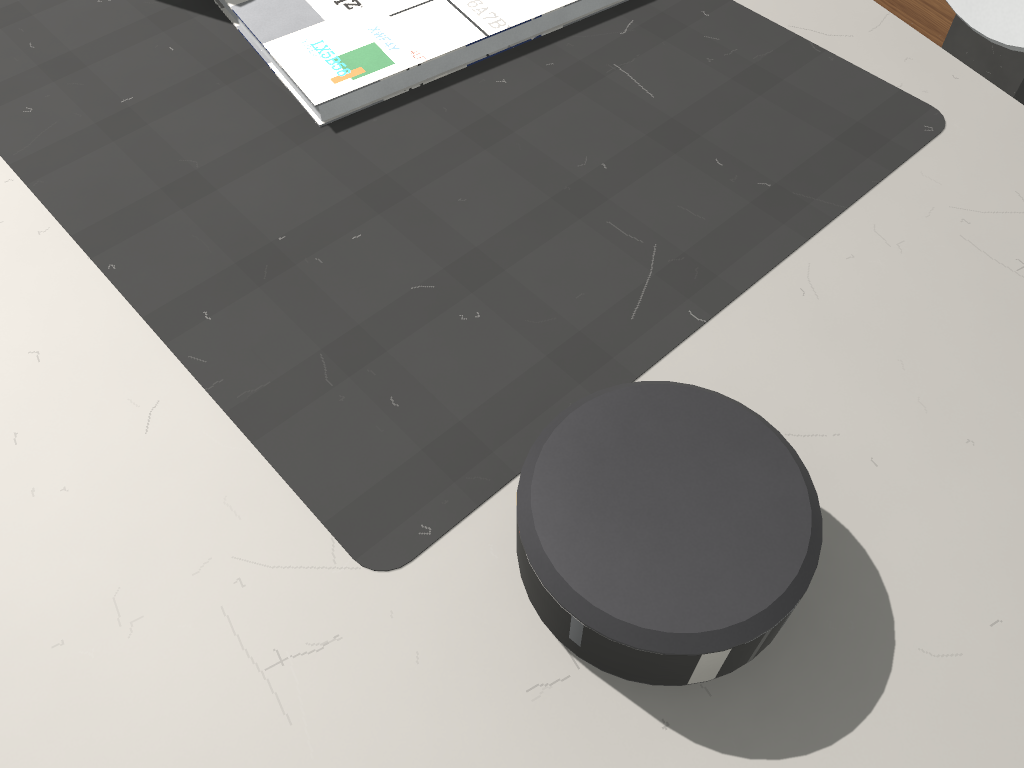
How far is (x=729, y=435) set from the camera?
0.258m

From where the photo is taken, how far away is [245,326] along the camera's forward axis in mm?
328

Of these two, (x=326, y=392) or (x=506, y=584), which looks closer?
(x=506, y=584)

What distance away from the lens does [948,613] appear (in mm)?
263

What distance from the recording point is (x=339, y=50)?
1.330 feet

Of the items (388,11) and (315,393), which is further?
(388,11)

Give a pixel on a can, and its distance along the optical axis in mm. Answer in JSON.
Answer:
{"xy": [665, 531], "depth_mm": 241}

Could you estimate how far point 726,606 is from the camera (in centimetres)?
22.9

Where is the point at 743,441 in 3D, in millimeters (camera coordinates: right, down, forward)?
(67, 17, 257)

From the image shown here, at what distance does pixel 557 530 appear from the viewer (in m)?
0.241

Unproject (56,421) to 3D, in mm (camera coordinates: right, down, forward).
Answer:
(-156, 13, 305)

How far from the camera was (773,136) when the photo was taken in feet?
1.265

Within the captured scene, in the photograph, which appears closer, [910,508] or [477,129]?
[910,508]

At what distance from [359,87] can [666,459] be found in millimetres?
231

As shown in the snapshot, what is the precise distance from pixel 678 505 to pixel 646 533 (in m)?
0.013

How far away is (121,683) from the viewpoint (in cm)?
25.4

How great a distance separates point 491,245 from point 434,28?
0.131 m

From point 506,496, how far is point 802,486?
9.1cm
